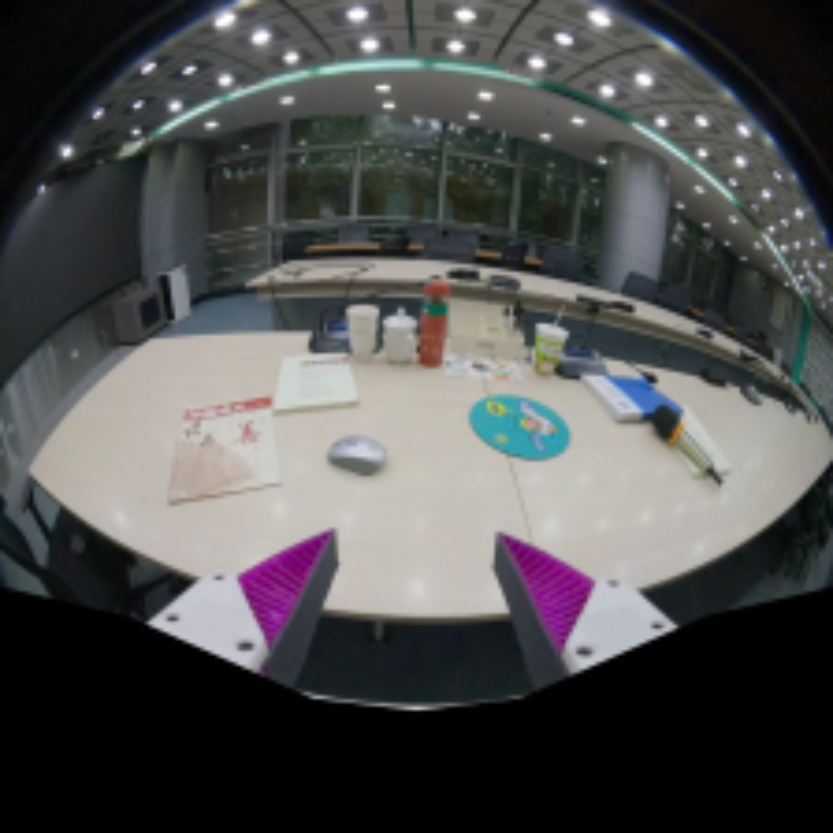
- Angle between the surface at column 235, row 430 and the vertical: 89°
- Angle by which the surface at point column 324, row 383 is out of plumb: 89°
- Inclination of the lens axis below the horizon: 35°
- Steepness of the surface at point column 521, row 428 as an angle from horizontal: 1°
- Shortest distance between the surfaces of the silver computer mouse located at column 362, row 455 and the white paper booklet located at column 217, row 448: 3.5 in
